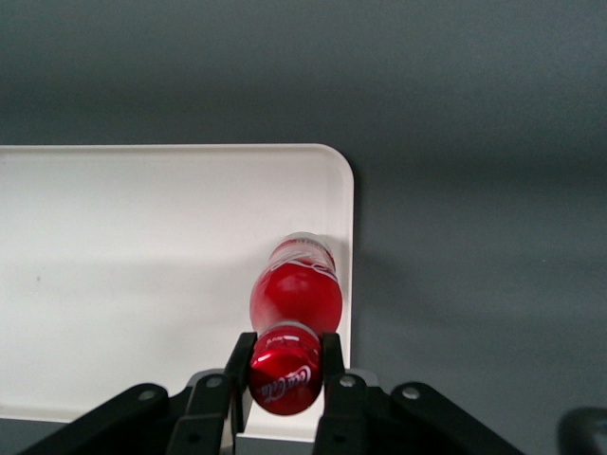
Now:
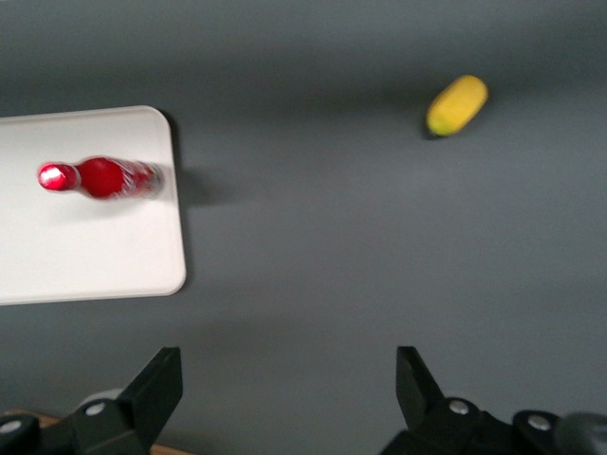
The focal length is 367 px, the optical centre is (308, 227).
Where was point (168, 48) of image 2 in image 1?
[362, 59]
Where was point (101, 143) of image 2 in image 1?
[238, 195]
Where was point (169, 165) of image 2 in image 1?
[342, 239]
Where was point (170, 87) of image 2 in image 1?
[358, 119]
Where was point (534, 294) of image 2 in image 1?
out of view
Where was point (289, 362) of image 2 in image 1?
out of view
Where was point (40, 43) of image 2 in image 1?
[167, 39]
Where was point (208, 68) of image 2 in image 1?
[423, 94]
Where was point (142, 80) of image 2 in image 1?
[315, 103]
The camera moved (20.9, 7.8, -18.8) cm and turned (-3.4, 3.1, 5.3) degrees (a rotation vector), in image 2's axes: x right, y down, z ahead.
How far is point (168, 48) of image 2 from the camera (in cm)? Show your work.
Match in image 1: (362, 59)
Lens distortion: small
Corrected for the turn = (362, 59) rotated by (3.4, -3.1, -5.3) degrees = (326, 29)
Parallax in x = 326 - 168 = 158 px
Pixels from centre = 326 - 308 = 18 px
Depth = (focal length * move right - pixels from centre * move ahead) / parallax = (367 * 20.9 - 18 * (-18.8)) / 158 = (7670.3 - (-338.4)) / 158 = 8008.7 / 158 = 50.7 cm
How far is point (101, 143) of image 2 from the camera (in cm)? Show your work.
Match in image 1: (238, 195)
Lens distortion: small
Corrected for the turn = (238, 195) rotated by (3.4, -3.1, -5.3) degrees = (213, 180)
Parallax in x = 213 - 101 = 112 px
Pixels from centre = 213 - 308 = -95 px
Depth = (focal length * move right - pixels from centre * move ahead) / parallax = (367 * 20.9 - (-95) * (-18.8)) / 112 = (7670.3 - 1786) / 112 = 5884.3 / 112 = 52.5 cm
